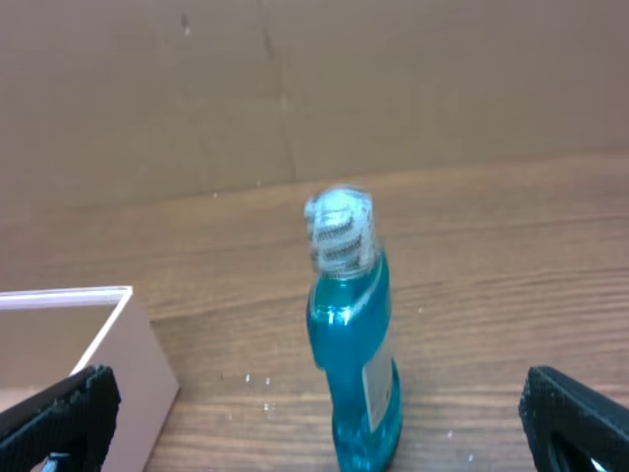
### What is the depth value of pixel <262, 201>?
I'd estimate 598 mm.

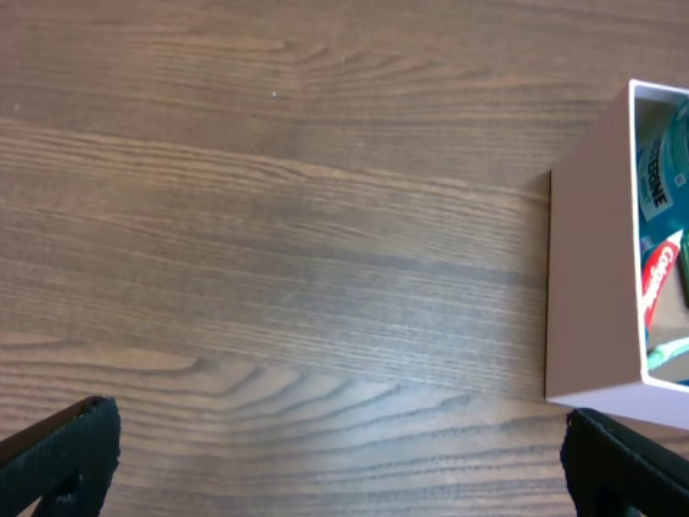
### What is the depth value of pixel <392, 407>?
I'd estimate 304 mm.

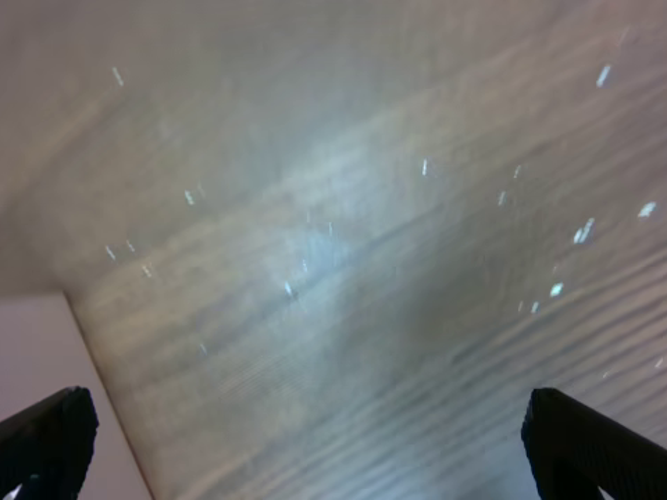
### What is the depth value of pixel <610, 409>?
I'd estimate 304 mm.

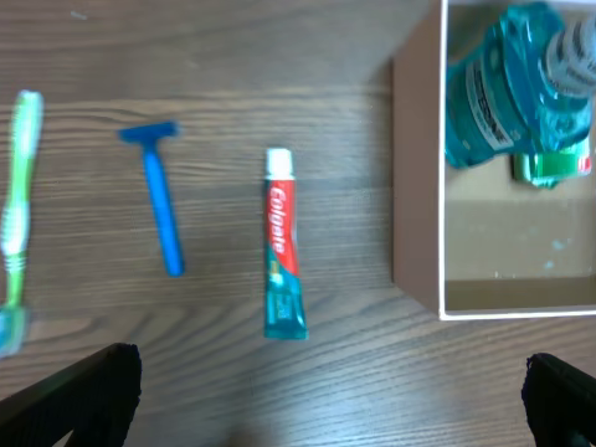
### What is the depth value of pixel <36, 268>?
I'd estimate 313 mm.

